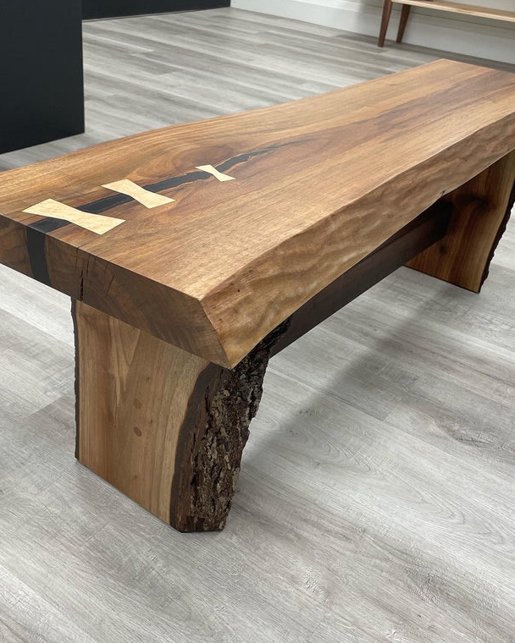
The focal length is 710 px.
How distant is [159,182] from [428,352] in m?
0.80

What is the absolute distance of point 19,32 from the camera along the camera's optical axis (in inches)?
82.8

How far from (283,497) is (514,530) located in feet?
1.16

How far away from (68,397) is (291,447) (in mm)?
409

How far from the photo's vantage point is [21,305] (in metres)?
1.51

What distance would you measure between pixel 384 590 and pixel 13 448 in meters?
0.61

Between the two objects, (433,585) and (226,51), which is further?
(226,51)

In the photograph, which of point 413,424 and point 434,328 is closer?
point 413,424

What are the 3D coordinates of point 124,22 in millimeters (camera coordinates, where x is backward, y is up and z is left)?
(-4287, 1851, 820)

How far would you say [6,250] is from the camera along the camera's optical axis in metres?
0.80

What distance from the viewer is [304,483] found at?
3.72 feet

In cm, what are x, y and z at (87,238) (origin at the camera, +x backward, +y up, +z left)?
(-76, 9, 18)

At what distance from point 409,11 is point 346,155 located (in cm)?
385

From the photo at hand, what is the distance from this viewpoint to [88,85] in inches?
118

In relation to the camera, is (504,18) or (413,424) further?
(504,18)

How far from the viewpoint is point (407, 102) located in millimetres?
1394

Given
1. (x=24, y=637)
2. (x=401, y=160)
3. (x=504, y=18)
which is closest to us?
(x=24, y=637)

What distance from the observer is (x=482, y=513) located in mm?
1115

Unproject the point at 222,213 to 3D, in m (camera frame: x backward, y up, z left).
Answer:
(-0.85, 0.13, 0.04)

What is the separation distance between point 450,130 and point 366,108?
0.60 ft

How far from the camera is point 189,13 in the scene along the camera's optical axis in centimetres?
477

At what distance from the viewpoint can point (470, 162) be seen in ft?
3.97

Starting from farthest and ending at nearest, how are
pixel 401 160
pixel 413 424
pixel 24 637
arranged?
pixel 413 424, pixel 401 160, pixel 24 637
